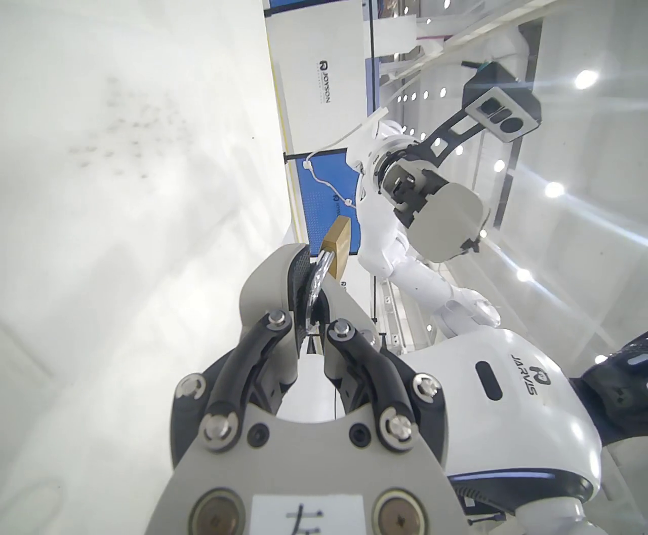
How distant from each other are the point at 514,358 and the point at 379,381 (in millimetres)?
476

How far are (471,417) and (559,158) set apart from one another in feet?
22.529

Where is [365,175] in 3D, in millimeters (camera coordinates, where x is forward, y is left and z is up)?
(358, -74, 137)

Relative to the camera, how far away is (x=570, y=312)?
187.73 inches

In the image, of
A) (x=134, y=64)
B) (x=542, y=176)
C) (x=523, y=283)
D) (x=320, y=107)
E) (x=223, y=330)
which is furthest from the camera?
(x=523, y=283)

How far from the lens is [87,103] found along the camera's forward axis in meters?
0.153

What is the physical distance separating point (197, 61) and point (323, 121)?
294.9 centimetres

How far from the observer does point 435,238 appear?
7.50 inches

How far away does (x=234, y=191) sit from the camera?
38.6cm

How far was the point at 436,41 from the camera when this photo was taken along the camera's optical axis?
5.384 m

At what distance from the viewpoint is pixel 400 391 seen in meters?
0.067

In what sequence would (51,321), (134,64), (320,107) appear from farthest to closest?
(320,107) > (134,64) > (51,321)

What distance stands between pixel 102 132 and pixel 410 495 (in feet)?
0.847

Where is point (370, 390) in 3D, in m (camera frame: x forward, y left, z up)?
(0.067, -0.016, -0.034)

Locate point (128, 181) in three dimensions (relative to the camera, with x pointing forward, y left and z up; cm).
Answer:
(19.0, 15.2, 7.0)

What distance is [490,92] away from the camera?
0.188 metres

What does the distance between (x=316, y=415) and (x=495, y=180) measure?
7307 millimetres

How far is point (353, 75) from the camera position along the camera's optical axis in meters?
2.519

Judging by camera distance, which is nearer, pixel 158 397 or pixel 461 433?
pixel 158 397

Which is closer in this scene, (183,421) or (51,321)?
(183,421)

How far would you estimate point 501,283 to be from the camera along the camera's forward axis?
244.98 inches

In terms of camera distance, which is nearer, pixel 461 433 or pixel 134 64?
pixel 134 64

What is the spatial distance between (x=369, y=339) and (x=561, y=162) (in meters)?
7.093
